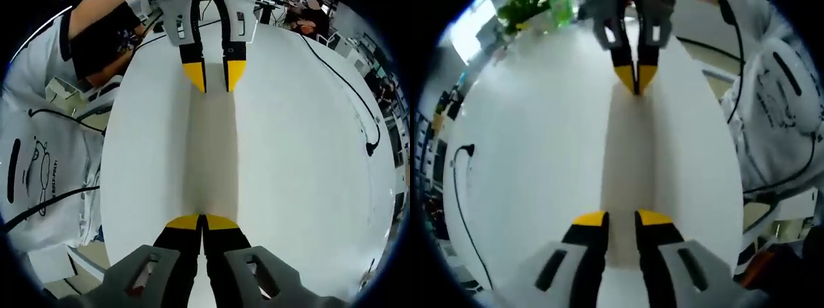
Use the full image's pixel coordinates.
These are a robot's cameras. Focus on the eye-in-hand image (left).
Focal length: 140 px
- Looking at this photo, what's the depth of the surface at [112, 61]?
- 39.9 cm
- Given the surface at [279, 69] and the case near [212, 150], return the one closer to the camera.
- the case near [212, 150]
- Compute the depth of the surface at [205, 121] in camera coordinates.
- 17.7 cm
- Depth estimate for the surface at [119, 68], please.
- 43.1 cm
